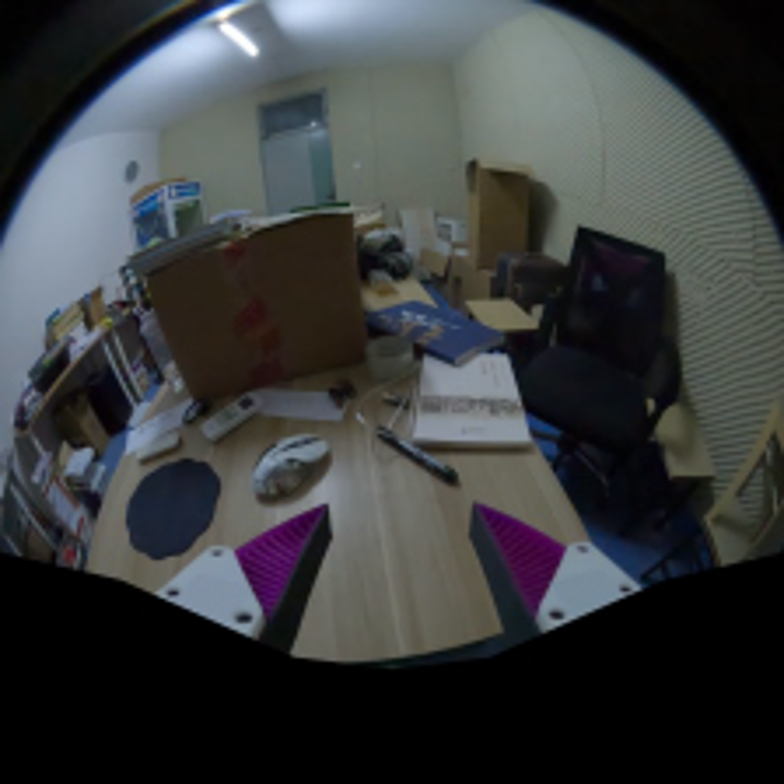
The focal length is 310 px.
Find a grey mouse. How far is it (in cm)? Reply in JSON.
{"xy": [292, 463], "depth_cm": 39.4}
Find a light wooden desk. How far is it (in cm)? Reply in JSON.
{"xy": [386, 526], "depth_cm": 34.3}
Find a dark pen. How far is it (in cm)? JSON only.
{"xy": [414, 453], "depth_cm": 41.8}
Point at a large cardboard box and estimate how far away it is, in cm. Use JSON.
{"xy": [253, 302], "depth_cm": 50.2}
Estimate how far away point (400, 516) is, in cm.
35.4
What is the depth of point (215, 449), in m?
0.467
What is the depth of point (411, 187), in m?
3.184
